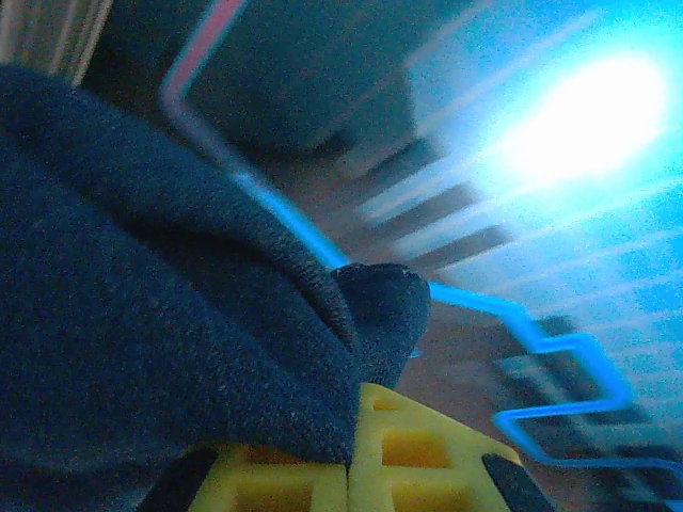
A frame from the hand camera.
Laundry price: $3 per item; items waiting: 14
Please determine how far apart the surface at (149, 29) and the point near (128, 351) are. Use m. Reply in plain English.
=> They're about 0.302m apart.
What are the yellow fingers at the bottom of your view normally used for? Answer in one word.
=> Gripping
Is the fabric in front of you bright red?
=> No, it's dark blue.
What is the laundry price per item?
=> $3 per item
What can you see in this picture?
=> Dark blue fabric bunched up at my yellow gripper fingers, with a blurry background that has a bright light and a bent, glowing blue line.
